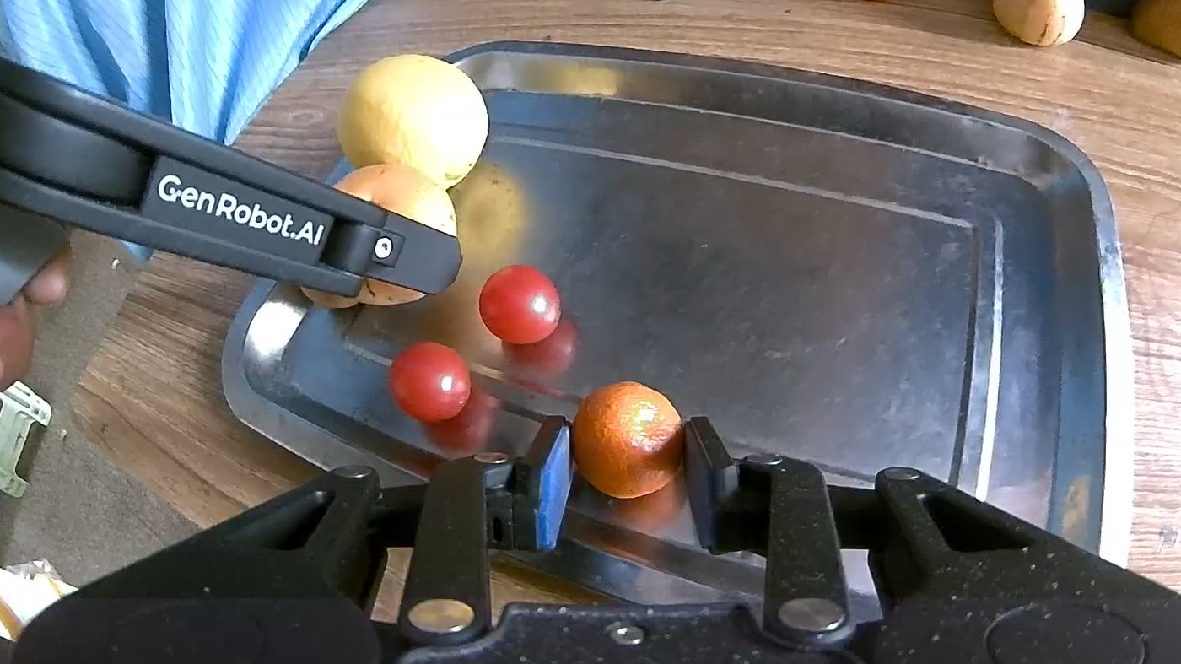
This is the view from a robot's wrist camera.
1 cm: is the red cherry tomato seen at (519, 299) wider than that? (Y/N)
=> Y
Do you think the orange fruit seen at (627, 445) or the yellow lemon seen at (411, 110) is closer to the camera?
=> the orange fruit
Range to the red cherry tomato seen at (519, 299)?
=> around 19.2 cm
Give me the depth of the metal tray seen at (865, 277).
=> around 20.0 cm
